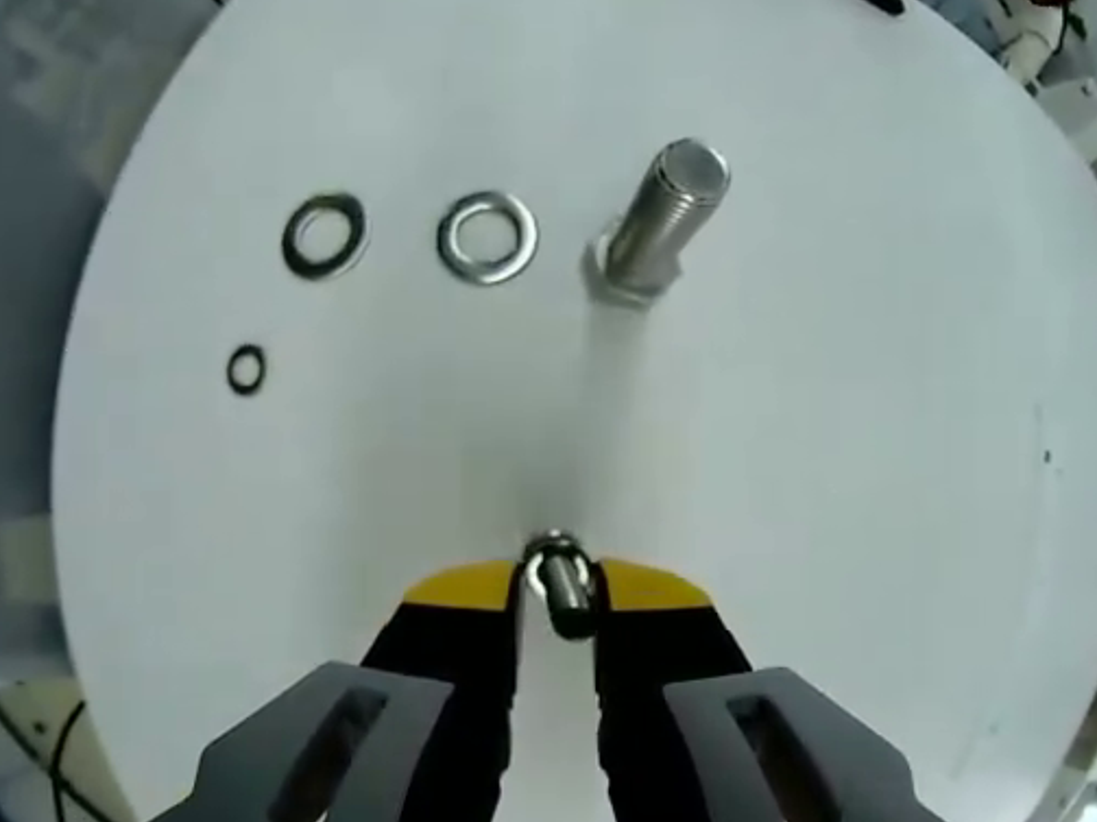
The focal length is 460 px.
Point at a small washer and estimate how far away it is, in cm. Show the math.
Location: (485, 273)
Edges: (439, 238), (537, 238)
Apparent size = 537 - 439 = 98 px
True size ≈ 3.4 cm
Depth = focal length * true size / apparent size = 460 * 3.4 / 98 = 16.0 cm
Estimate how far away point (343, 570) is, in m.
0.133
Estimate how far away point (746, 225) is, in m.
0.166
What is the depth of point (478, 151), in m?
0.163
